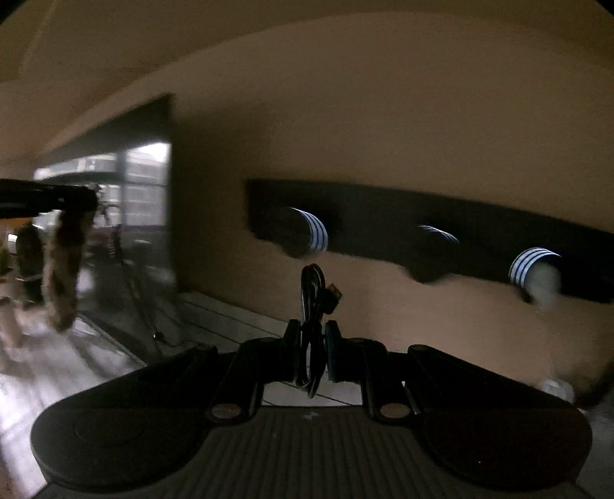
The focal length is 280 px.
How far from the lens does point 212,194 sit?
1.394ft

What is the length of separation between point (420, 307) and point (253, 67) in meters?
0.393

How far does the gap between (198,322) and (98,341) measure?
323mm

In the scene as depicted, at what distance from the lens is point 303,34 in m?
0.288

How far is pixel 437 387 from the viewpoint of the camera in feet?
0.213

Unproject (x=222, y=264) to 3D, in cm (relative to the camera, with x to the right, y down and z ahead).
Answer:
(-14.5, 0.2, 46.4)

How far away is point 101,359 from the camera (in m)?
0.495

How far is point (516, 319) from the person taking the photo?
0.294 metres

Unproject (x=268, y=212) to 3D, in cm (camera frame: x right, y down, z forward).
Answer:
(-5.7, -6.9, 39.2)

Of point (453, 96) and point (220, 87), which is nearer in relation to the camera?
point (453, 96)

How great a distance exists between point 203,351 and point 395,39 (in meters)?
0.357

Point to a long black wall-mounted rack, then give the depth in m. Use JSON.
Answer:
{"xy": [441, 218], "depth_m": 0.298}

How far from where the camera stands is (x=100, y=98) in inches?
17.02

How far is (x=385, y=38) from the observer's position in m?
0.255

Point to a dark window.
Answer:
(130, 185)

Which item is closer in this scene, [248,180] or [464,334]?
[464,334]

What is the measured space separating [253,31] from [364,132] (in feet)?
0.755

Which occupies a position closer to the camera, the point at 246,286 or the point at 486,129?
the point at 486,129

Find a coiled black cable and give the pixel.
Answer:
(312, 307)

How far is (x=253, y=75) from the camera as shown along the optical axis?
0.332 metres
